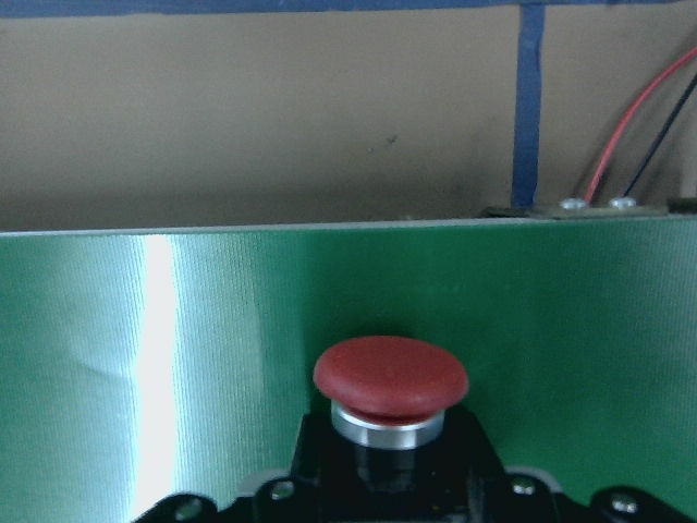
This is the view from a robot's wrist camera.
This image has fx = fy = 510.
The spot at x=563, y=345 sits 15 cm from the camera.
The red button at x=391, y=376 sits 13 cm from the camera.
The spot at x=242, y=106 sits 21 cm from the camera.
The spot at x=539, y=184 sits 21 cm from the camera.
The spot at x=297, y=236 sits 15 cm from the camera.
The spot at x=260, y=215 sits 22 cm from the camera.
